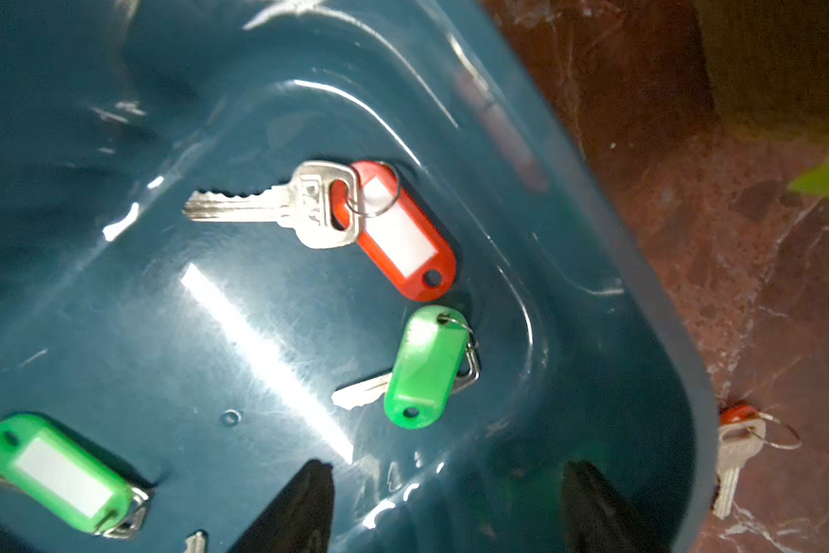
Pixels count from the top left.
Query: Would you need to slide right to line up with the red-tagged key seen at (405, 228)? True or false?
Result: false
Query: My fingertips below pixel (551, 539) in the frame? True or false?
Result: false
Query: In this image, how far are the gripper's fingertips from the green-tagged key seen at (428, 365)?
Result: 1.4 in
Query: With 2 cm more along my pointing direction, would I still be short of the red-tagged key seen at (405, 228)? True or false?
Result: true
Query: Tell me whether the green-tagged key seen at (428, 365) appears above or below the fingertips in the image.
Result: above
